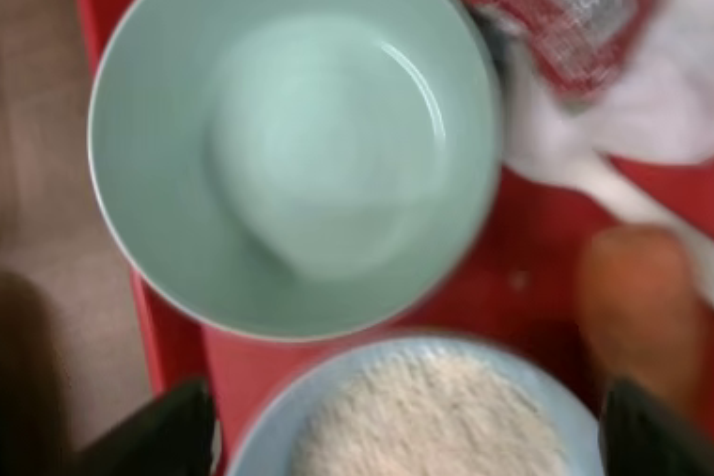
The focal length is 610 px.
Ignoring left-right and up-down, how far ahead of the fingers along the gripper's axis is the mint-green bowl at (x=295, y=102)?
Around 13.7 cm to go.
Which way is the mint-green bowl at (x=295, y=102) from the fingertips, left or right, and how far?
Approximately 4.1 cm to the left.
